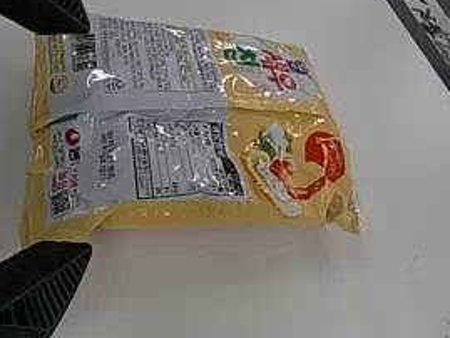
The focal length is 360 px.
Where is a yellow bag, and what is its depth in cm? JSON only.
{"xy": [186, 133], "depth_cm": 22.9}
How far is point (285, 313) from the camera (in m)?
0.25
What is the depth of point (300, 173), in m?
0.26
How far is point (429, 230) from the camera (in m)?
0.34
